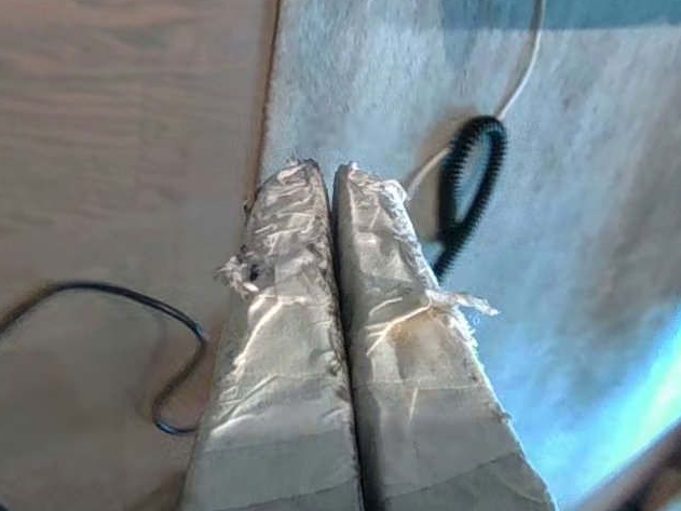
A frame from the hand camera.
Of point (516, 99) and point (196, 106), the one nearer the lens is point (196, 106).
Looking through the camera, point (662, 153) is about 143 centimeters away.
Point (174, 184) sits 67 centimeters from the camera.
